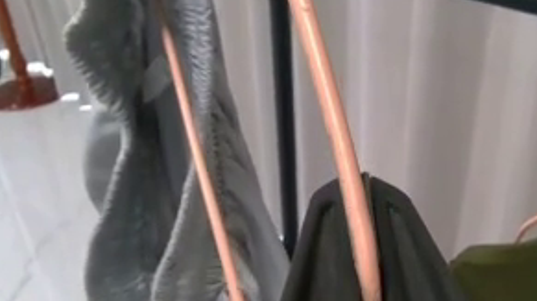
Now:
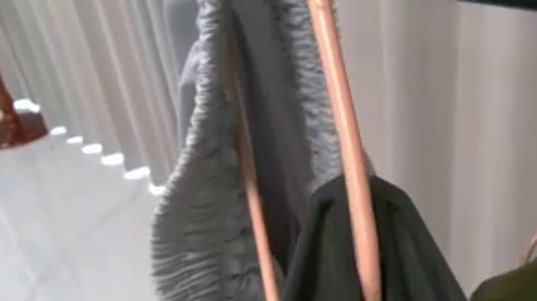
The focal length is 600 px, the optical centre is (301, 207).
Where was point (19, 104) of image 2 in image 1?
[32, 66]
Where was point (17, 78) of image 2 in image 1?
[32, 40]
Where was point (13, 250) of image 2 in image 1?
[16, 212]
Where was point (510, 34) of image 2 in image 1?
out of view
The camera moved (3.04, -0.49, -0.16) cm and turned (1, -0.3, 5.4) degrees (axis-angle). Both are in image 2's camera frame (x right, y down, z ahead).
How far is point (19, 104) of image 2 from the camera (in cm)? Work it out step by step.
Same point in image 1: (32, 66)
Lens distortion: small
Corrected for the turn = (32, 66) rotated by (-1, 0.3, -5.4) degrees = (25, 103)
Shift in x = 25 - 19 = 6 px, too small to triangulate
Depth by eye ≈ 309.7 cm
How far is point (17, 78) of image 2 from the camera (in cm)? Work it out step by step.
Same point in image 1: (32, 40)
Lens distortion: small
Corrected for the turn = (32, 40) rotated by (-1, 0.3, -5.4) degrees = (23, 77)
Shift in x = 23 - 17 = 6 px, too small to triangulate
Depth by eye ≈ 296.8 cm
